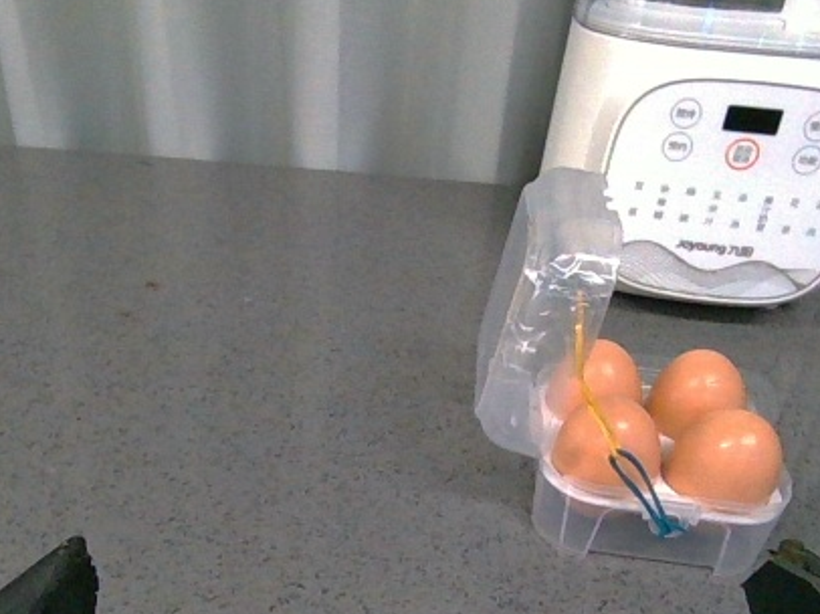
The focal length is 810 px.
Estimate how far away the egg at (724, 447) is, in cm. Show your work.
Actual size ≈ 3.6 cm
Edges: (718, 499), (729, 411)
Size in the image = sqrt((729 - 718)^2 + (499 - 411)^2) = 89 px
Distance = focal length * actual size / size in the image = 810 * 3.6 / 89 = 32.8 cm
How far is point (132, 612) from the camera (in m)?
0.29
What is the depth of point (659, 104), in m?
0.47
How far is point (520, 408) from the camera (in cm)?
32.4
